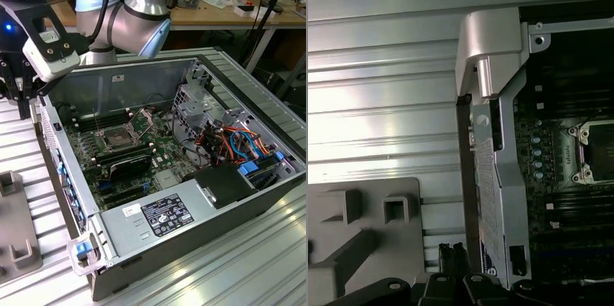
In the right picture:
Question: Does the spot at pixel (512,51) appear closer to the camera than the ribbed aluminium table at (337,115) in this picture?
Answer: yes

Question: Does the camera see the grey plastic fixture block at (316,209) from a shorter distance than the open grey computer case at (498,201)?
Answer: no

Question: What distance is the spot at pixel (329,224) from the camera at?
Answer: 34.0 cm

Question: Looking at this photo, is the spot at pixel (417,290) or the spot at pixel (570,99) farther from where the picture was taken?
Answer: the spot at pixel (570,99)

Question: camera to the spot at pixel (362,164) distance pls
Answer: 35.2 cm

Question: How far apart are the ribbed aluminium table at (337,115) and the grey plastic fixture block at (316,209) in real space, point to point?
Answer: 12.2 cm

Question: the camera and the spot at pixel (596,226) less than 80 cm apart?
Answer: yes

